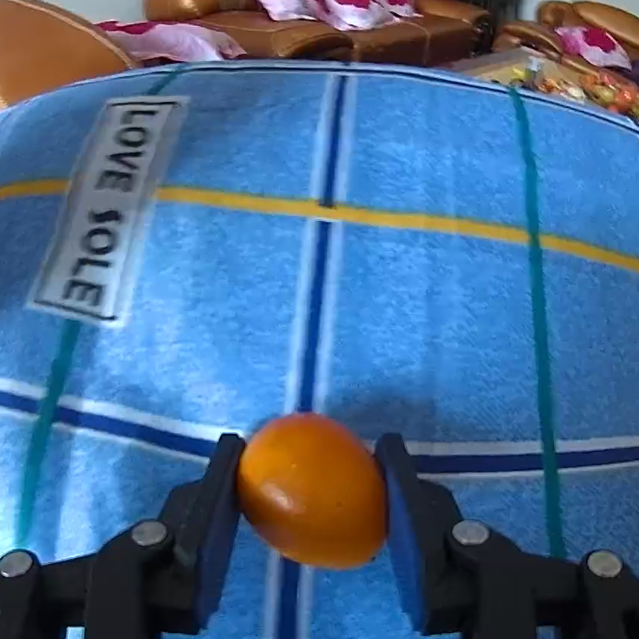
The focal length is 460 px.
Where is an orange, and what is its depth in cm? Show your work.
Position in the image: (312, 486)
Edges: (238, 491), (384, 491)
Span in the image = 384 - 238 = 146 px
Actual span ~ 3.3 cm
Depth = focal length * actual span / span in the image = 460 * 3.3 / 146 = 10.4 cm
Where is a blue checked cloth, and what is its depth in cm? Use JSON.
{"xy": [337, 258], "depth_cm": 14.6}
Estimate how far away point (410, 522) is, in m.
0.084
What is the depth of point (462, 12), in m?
2.389
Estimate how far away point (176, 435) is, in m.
0.123
